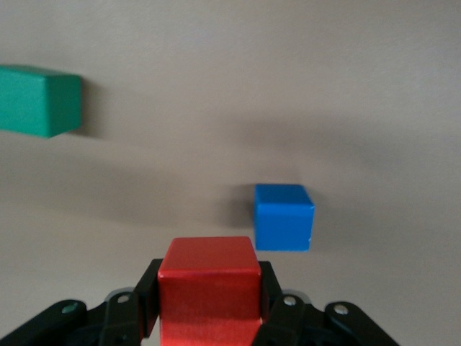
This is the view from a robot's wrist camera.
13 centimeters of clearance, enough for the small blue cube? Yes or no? yes
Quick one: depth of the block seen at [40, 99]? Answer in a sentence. I'd estimate 20.8 centimeters.
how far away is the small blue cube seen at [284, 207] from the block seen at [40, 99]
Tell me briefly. Best guess: 21.0 centimeters.
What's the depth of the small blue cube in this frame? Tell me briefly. About 24.1 centimeters from the camera.
